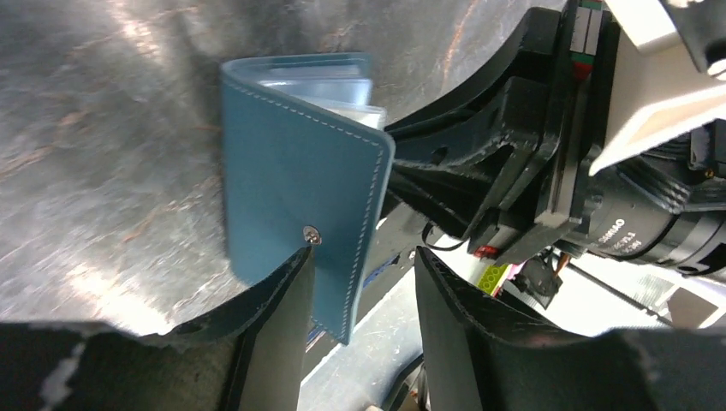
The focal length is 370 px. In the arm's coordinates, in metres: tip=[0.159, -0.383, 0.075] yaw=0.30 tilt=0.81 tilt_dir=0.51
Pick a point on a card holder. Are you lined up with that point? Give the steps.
Card holder: pixel (308, 160)
Where the gripper would land if lowered straight down: (265, 179)
Gap right in the picture ≈ -0.007 m, ignoring height (the point only appears right of the landing spot because of the viewpoint)
Gap up in the picture ≈ 0.038 m
Picture right, in the arm's axes = (cos(yaw), sin(yaw)) = (cos(0.30), sin(0.30)) = (0.955, 0.296)
Picture up, in the arm's axes = (-sin(yaw), cos(yaw)) = (-0.296, 0.955)
Move = gap right × picture right + gap up × picture up = -0.007 × (0.955, 0.296) + 0.038 × (-0.296, 0.955) = (-0.018, 0.034) m
Goal = tip + move = (0.159, -0.383) + (-0.018, 0.034) = (0.141, -0.349) m
Length of the move = √((-0.018)² + 0.034²) = 0.038 m
Lined up (within 0.02 m)? 0.038 ≥ 0.02, so no
